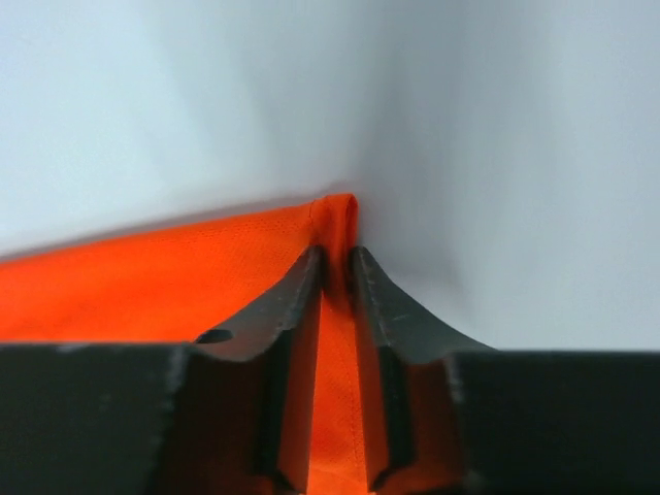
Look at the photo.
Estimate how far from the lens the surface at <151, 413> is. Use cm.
3.4 cm.
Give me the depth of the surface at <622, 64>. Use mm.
132 mm.
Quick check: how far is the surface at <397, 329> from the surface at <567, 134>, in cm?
10.5 cm.
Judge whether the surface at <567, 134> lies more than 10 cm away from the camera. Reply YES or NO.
YES.
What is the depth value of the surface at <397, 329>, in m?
0.082 m.
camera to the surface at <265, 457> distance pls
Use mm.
63 mm.
